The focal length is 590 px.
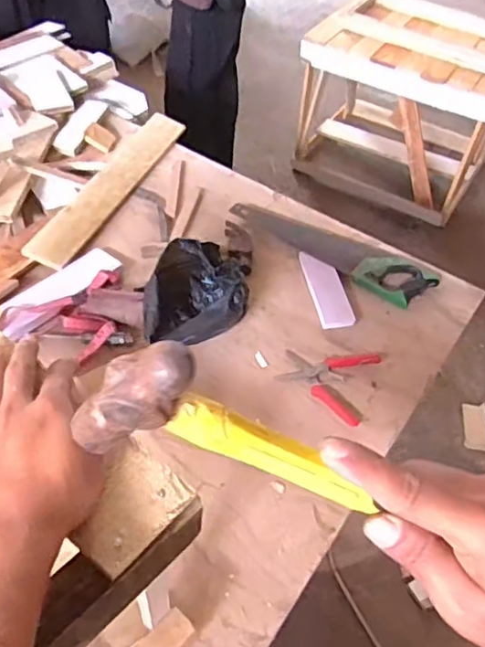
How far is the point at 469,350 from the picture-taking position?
2172mm

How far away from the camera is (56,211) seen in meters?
1.27

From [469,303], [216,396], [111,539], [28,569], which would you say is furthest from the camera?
[469,303]

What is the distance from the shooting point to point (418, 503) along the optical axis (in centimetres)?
27.5

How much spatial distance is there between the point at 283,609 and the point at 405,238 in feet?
7.38

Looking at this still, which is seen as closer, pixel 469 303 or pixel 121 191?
pixel 469 303

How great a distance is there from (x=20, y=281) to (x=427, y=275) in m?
0.80

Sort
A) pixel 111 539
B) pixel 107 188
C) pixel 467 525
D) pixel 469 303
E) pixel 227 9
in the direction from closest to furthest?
pixel 467 525
pixel 111 539
pixel 469 303
pixel 107 188
pixel 227 9

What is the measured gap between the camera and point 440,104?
7.311ft

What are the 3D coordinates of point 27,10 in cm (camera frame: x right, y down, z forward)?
(-74.8, -109.3, 213.7)

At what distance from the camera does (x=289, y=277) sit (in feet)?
3.87

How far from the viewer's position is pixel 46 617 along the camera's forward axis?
38.2cm

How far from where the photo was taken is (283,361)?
104.5 centimetres

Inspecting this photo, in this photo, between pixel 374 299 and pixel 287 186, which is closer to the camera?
pixel 374 299

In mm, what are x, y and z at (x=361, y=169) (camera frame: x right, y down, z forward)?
(560, -723, 2778)

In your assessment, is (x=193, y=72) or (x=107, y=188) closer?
(x=107, y=188)

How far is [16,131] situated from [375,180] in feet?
5.80

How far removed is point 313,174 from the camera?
9.096 feet

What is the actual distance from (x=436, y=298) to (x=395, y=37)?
1475 millimetres

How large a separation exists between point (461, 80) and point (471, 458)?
1326mm

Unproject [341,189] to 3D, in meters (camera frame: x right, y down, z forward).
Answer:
(0.465, -0.629, 2.780)

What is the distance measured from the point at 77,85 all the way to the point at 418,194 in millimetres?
1539

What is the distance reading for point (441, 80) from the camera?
2.15 metres
